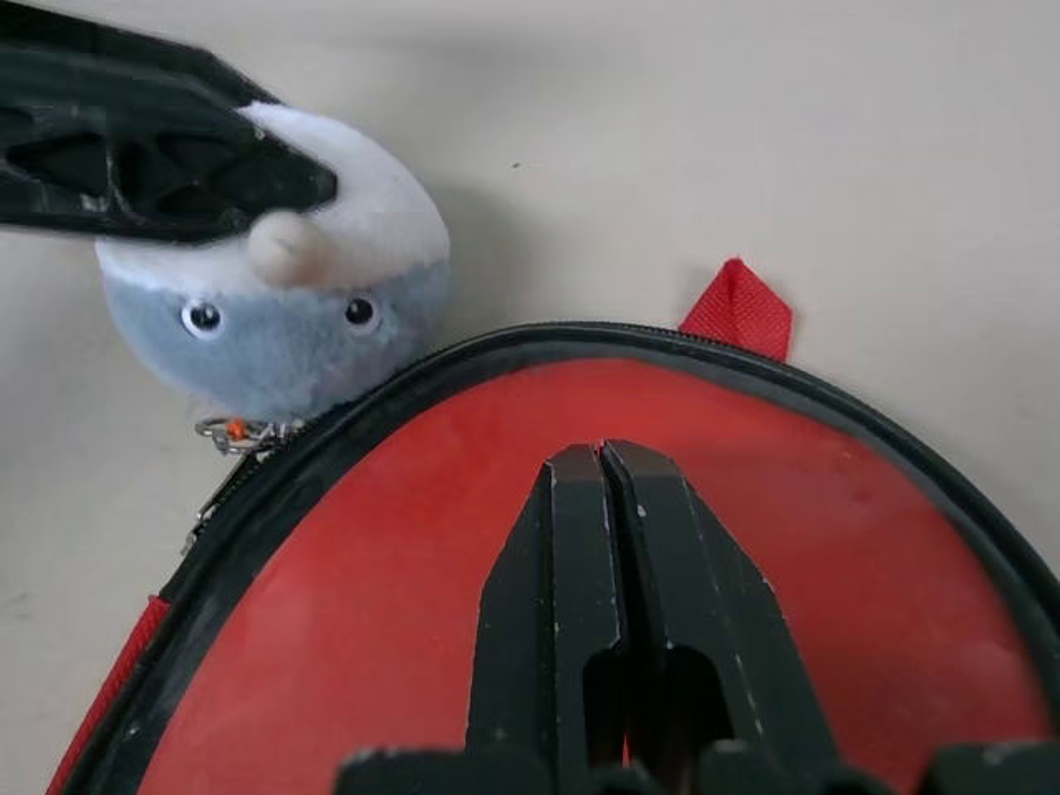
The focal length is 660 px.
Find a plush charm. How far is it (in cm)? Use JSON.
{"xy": [277, 322], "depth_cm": 12.6}
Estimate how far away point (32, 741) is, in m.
0.15
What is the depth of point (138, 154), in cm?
10.6
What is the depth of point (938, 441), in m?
0.14
